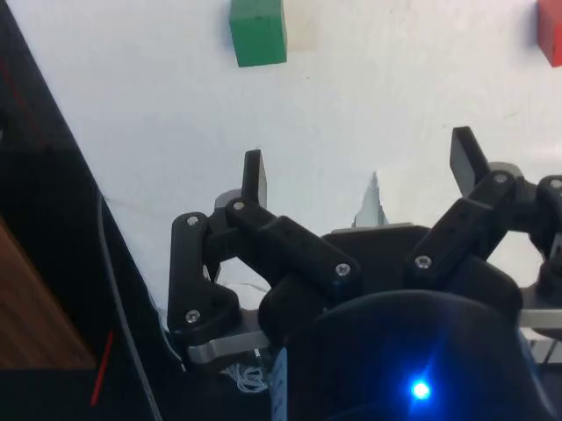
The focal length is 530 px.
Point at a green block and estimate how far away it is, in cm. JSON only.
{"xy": [258, 32], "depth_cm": 50.2}
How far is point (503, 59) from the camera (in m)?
0.570
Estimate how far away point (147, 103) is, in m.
0.623
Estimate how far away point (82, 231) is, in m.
1.849
